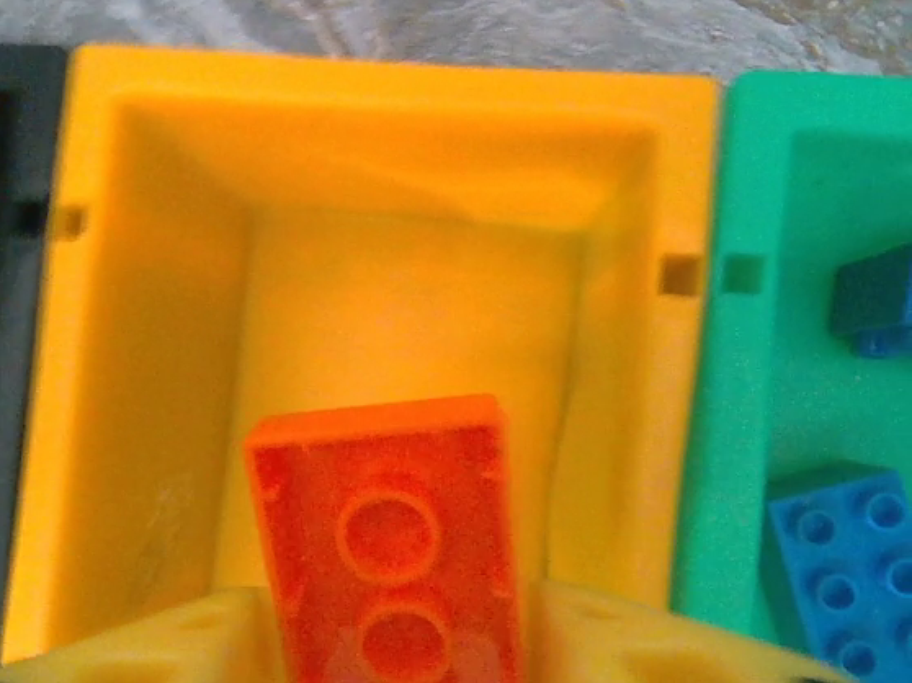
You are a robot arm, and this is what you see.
Q1. Drag the yellow-orange bin at (160, 308) horizontally toward the nearest side edge of the frame. Which of its sides is at the front, left or right?
A) right
B) left
A1. B

Q2. A puck slides from the yellow-orange bin at (160, 308) horizontally toward the left border of the image. Will it go over the image's central vertical line?
A) no
B) yes
A2. A

Q3. If this image were projected onto a see-through screen, is the green bin at (751, 438) on the left or right for viewers on the projector's side?
A) right
B) left
A3. A

